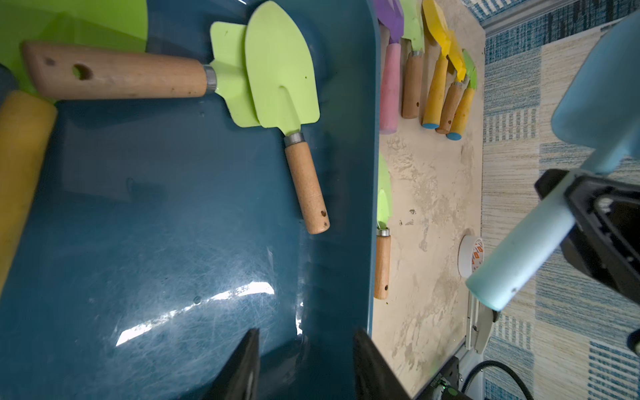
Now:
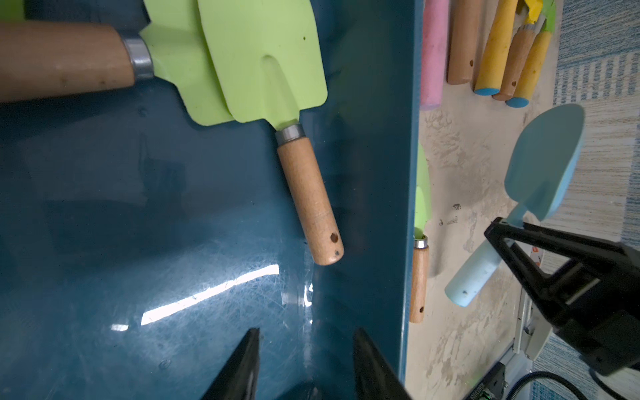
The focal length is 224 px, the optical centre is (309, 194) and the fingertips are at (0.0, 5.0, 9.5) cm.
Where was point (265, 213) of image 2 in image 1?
[275, 194]
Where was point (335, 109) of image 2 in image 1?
[324, 126]
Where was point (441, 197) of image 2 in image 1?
[400, 202]
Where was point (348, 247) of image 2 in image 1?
[333, 222]
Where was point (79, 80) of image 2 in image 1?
[179, 90]
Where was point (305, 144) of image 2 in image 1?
[304, 146]
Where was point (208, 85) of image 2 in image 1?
[245, 100]
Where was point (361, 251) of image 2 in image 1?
[341, 232]
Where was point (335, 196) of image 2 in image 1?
[323, 186]
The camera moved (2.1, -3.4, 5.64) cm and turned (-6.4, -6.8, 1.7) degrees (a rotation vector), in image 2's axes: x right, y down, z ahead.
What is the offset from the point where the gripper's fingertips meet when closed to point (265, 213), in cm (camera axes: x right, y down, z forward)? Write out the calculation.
Match in image 1: (275, 194)
Lens distortion: small
Without the rotation = (275, 194) rotated by (6.4, 6.8, -1.7) degrees = (301, 170)
Shift in y = 170 − 213 = -43 px
Pixels from centre = 170 − 194 = -24 px
Depth = (focal length × move down − pixels from centre × move ahead) ÷ shift = (224 × (-3.4) − (-24) × 5.64) ÷ (-43) = (-761.6 − (-135.36)) ÷ (-43) = -626.24 ÷ (-43) = 14.6 cm
Right of the camera = (x − centre x) × depth ÷ focal length = (265 − 309) × 14.6 ÷ 224 = -2.9 cm
Down from the camera = (y − centre y) × depth ÷ focal length = (213 − 194) × 14.6 ÷ 224 = 1.2 cm
From the fingertips = (right, down, depth) − fingertips = (-2.9, 1.2, 14.6) − (0.0, 5.0, 9.5) = (-2.9, -3.8, 5.1) cm
Between the fingers? no
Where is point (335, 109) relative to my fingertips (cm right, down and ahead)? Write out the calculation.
Match in image 1: (324, 126)
Lens distortion: small
Without the rotation = (324, 126) rotated by (6.4, 6.8, -1.7) degrees = (350, 95)
Shift in x = 350 − 335 = 15 px
Pixels from centre = 350 − 309 = 41 px
Depth = (focal length × move right − pixels from centre × move ahead) ÷ shift = (224 × 2.1 − 41 × 5.64) ÷ 15 = (470.4 − 231.24) ÷ 15 = 239.16 ÷ 15 = 15.9 cm
Right of the camera ≈ 1.8 cm
Down from the camera ≈ -5.7 cm
From the fingertips = (right, down, depth) − fingertips = (1.8, -5.7, 15.9) − (0.0, 5.0, 9.5) = (1.8, -10.7, 6.4) cm
Between the fingers? no
